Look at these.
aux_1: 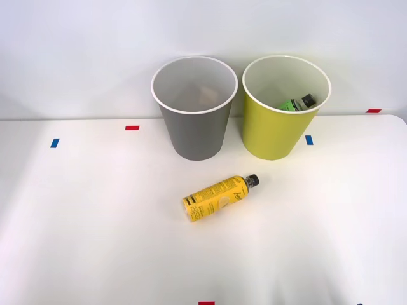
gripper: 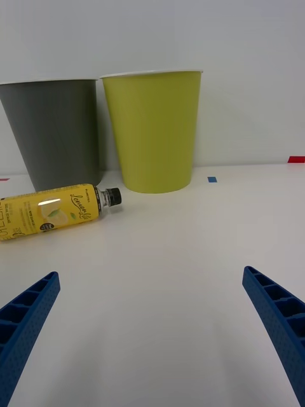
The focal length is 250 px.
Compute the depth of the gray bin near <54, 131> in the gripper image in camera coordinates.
47.8 cm
